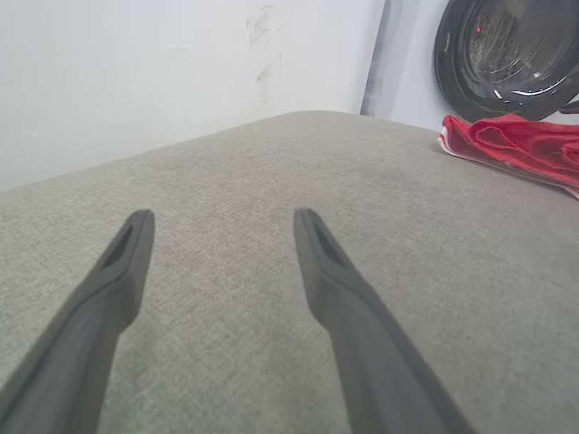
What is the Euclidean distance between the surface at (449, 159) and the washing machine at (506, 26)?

roughly 833mm

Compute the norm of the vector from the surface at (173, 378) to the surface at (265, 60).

roughly 664mm

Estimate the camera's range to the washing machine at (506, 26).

roughly 954mm

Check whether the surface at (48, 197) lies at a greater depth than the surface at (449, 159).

no

